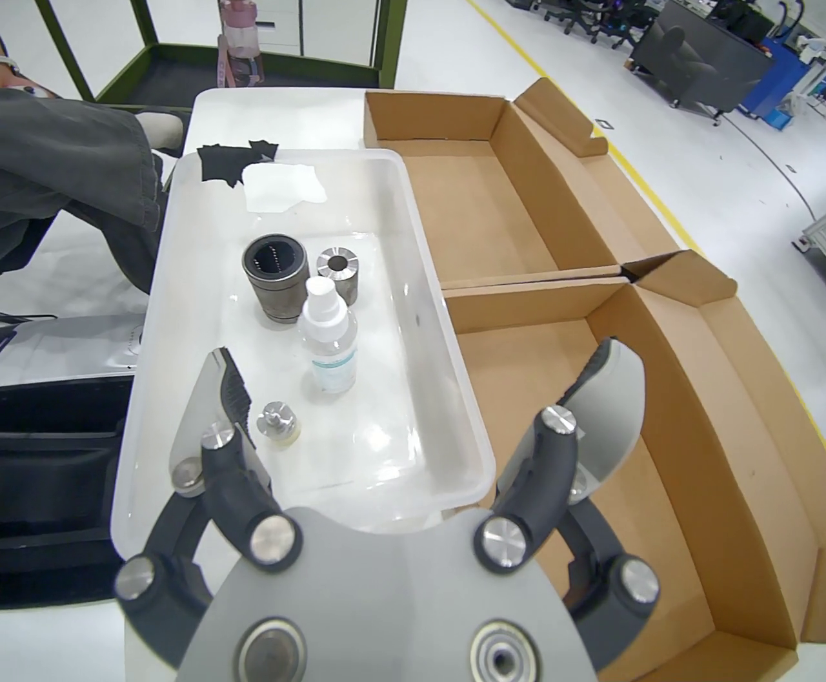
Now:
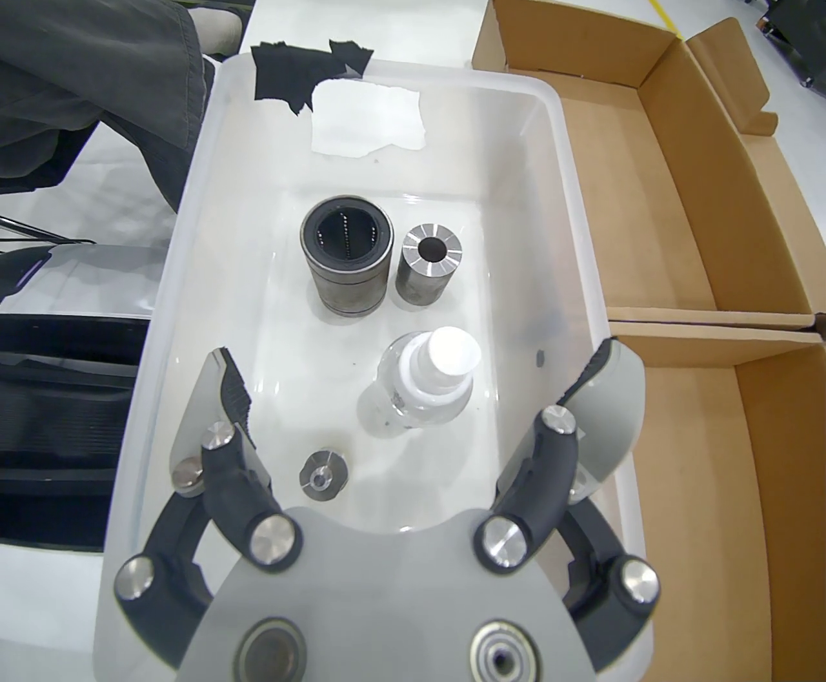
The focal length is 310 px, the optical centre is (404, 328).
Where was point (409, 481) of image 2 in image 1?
[346, 432]
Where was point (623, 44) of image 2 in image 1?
[468, 113]
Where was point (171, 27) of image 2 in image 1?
[124, 131]
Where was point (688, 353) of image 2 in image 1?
[531, 307]
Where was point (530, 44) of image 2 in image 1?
[402, 122]
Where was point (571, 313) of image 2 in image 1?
[422, 282]
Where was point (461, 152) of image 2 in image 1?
[353, 200]
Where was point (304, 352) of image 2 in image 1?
[255, 352]
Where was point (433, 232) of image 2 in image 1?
[336, 252]
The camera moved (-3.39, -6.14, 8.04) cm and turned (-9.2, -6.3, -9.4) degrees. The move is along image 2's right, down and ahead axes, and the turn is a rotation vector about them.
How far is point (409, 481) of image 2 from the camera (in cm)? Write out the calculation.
Same point in image 1: (346, 432)
Lens distortion: small
Corrected for the turn = (346, 432) rotated by (9.2, 6.3, 9.4) degrees = (371, 371)
Disparity in y = 371 - 481 = -110 px
Pixels from centre = 371 - 328 = 43 px
Depth = (focal length * move down - pixels from centre * move ahead) / disparity = (310 * (-6.14) - 43 * 8.04) / (-110) = (-1903.4 - 345.72) / (-110) = -2249.12 / (-110) = 20.4 cm
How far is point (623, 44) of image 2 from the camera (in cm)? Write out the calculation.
Same point in image 1: (468, 113)
Lens distortion: too large to triangulate
Depth ~ 29.3 cm
